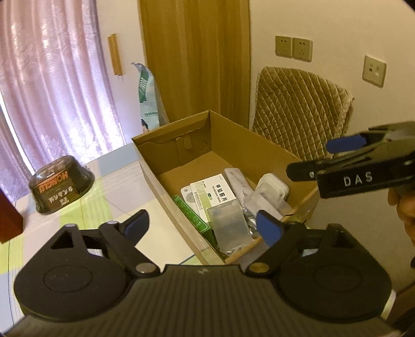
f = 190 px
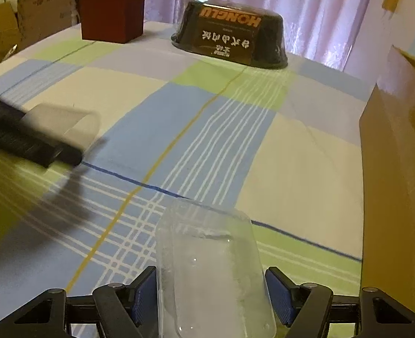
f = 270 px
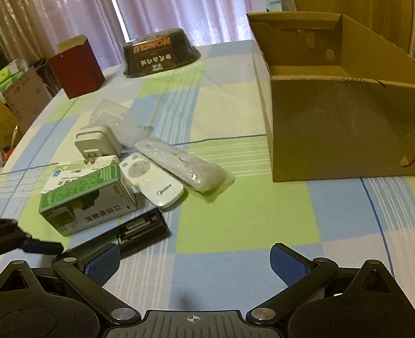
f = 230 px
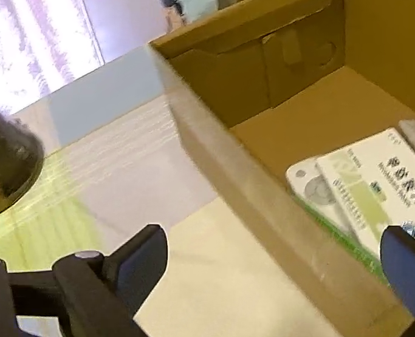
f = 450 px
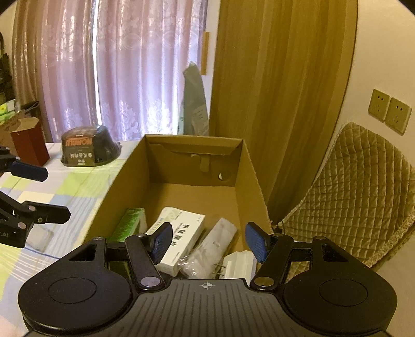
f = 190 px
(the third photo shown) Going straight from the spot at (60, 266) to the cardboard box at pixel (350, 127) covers 0.243 metres.
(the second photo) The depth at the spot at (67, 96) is 0.301 metres.
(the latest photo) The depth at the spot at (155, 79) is 1.222 metres.
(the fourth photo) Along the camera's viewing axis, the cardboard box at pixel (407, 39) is 0.368 metres out.
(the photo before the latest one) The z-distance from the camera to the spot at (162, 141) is 0.459 metres.
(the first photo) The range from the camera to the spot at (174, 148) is 0.471 metres.
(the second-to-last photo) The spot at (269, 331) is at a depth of 0.307 metres.
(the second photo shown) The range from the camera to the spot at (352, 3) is 0.970 metres.
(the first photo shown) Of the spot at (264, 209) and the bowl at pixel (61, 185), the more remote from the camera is the bowl at pixel (61, 185).
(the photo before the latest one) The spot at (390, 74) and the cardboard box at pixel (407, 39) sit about 0.056 metres from each other.
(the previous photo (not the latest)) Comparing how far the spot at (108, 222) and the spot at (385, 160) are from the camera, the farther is the spot at (108, 222).
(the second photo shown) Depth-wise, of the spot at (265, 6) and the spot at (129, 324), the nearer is the spot at (129, 324).
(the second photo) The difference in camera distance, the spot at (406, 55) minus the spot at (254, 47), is -0.148 metres.
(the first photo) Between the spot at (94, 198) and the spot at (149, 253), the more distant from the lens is the spot at (94, 198).
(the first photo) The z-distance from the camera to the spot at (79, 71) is 0.970 metres.
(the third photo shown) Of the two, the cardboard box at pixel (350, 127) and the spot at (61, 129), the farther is the spot at (61, 129).
